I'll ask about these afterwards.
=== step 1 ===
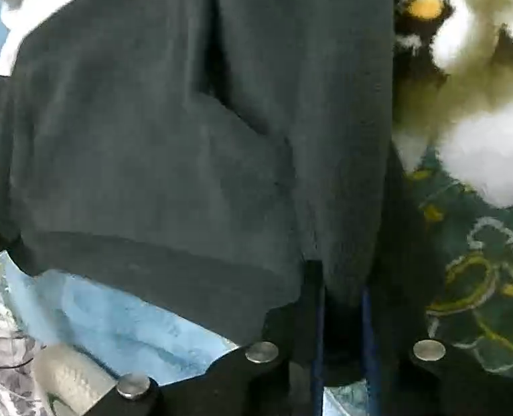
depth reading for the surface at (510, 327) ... 117 millimetres
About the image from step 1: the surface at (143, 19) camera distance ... 151 millimetres
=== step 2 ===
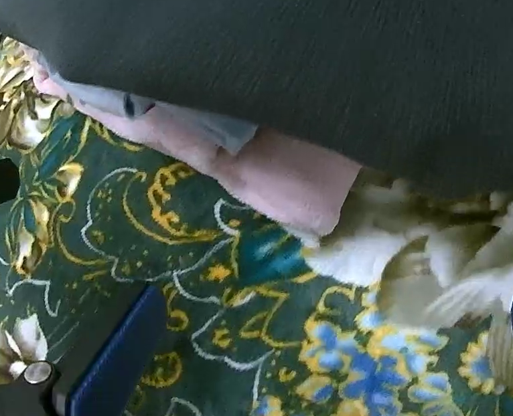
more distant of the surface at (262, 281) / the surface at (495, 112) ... the surface at (262, 281)
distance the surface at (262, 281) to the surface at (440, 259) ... 99 millimetres
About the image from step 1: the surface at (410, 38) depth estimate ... 112 millimetres
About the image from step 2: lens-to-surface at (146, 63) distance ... 105 millimetres
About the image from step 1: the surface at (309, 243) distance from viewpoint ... 123 millimetres
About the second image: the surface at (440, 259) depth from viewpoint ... 203 millimetres
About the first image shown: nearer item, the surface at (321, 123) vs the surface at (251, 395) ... the surface at (251, 395)
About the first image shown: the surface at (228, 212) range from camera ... 143 millimetres
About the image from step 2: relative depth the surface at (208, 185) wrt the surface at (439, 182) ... 161 millimetres
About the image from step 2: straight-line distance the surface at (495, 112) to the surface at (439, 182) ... 25 millimetres
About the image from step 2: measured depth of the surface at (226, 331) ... 235 millimetres
